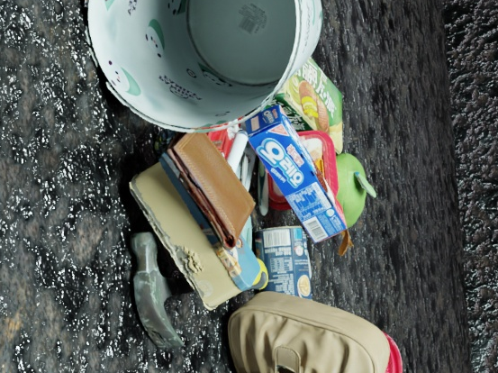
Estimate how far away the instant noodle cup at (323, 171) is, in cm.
128.9
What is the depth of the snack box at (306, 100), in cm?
129.2
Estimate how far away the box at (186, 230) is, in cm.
89.8
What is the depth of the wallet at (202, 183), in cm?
87.4
